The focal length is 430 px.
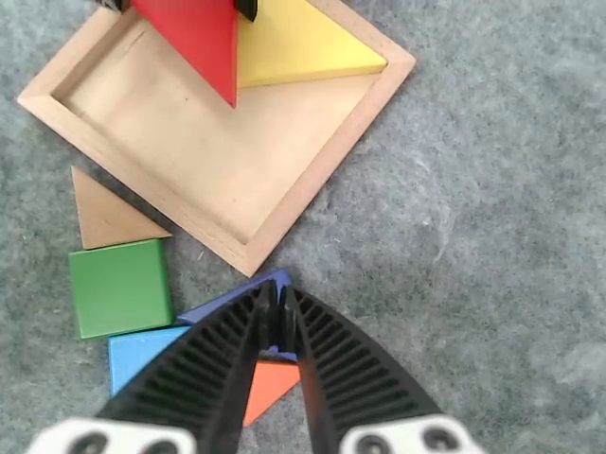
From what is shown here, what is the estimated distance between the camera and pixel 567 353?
199mm

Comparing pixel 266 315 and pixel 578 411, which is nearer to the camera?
pixel 266 315

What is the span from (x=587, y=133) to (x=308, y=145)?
13.8cm

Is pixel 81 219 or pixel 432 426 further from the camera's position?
pixel 81 219

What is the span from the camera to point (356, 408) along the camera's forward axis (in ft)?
0.275

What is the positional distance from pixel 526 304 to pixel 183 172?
0.556 feet

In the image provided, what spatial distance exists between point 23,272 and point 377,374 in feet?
0.547

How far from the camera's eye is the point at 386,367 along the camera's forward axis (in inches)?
3.68

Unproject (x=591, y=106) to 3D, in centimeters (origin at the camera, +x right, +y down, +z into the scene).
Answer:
(14.5, -5.8, 21.4)

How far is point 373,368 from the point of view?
9.3 cm

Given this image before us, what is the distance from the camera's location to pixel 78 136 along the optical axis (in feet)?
0.617

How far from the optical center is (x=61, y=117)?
18.8 cm

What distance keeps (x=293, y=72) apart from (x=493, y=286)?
136 millimetres

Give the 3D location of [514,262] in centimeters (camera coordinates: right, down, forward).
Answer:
(10.1, 1.9, 20.3)

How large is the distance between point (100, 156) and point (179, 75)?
0.170 feet

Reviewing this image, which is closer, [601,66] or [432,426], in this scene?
[432,426]

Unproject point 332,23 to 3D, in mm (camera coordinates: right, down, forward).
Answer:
(16, -93, 202)

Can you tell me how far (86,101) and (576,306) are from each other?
24.5 cm

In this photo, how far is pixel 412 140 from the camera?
0.207m

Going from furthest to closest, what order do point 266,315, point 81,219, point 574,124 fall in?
point 574,124
point 81,219
point 266,315

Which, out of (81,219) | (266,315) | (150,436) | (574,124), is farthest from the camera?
(574,124)

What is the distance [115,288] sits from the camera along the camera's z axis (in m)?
0.182

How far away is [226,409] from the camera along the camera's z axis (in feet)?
0.285
